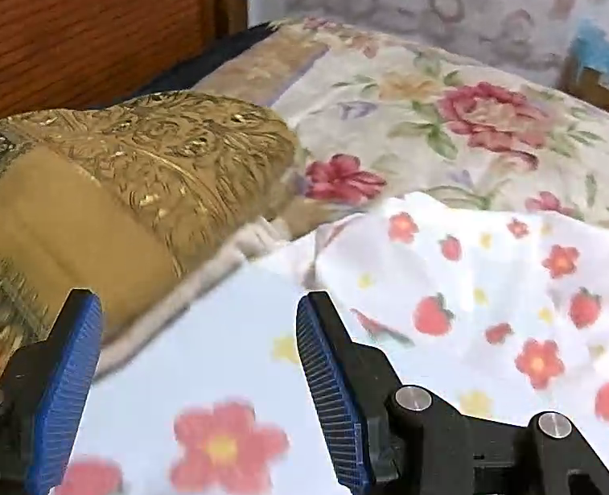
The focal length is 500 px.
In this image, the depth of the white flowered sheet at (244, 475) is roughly 18.4 cm.
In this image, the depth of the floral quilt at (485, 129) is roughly 91.5 cm.
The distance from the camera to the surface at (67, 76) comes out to 83.7 cm.
